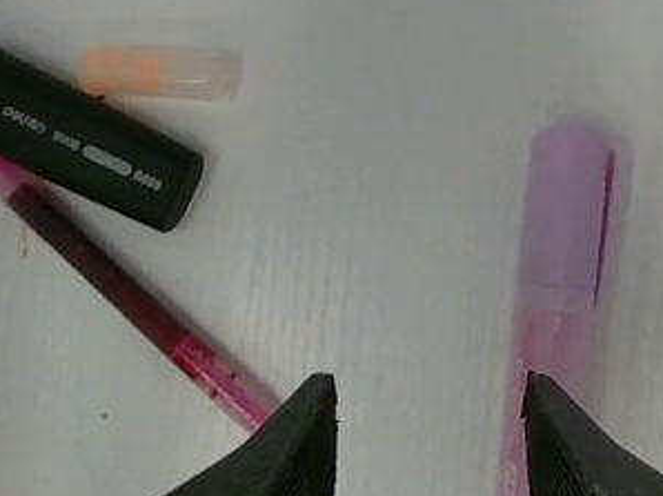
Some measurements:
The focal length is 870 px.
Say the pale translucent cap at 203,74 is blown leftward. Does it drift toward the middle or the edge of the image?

the edge

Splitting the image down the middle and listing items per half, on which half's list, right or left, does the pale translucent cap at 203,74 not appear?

right

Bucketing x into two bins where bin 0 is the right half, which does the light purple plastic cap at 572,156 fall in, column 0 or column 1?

column 0

